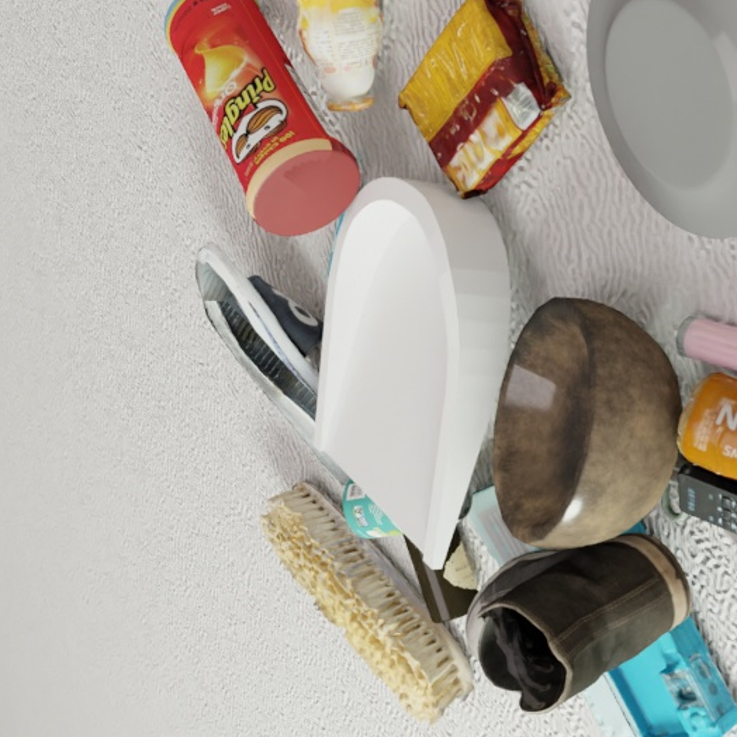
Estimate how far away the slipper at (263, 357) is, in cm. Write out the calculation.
Edge pixels: (203, 248), (311, 445)
Real size across the view ≈ 19.9 cm
Size in the image = √((311 − 203)² + (445 − 248)²) = 225 px
Focal length ≈ 1290 px
Depth = focal length × real size / size in the image = 1290 × 19.9 / 225 = 114.1 cm
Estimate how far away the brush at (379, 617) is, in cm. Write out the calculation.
Edge pixels: (277, 494), (453, 702)
Real size across the view ≈ 25.4 cm
Size in the image = √((453 − 277)² + (702 − 494)²) = 272 px
Depth = focal length × real size / size in the image = 1290 × 25.4 / 272 = 120.5 cm
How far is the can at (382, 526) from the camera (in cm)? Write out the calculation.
Edge pixels: (343, 489), (487, 492)
Real size across the view ≈ 11.7 cm
Size in the image = √((487 − 343)² + (492 − 489)²) = 144 px
Depth = focal length × real size / size in the image = 1290 × 11.7 / 144 = 104.8 cm
